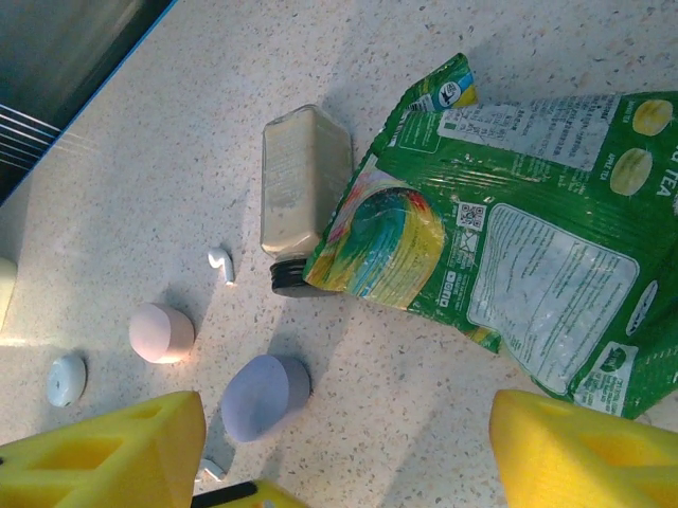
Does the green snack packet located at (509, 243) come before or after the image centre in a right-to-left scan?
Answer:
Before
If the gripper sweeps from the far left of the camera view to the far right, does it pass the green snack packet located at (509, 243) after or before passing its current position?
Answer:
After
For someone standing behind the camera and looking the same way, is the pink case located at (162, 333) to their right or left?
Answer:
Left
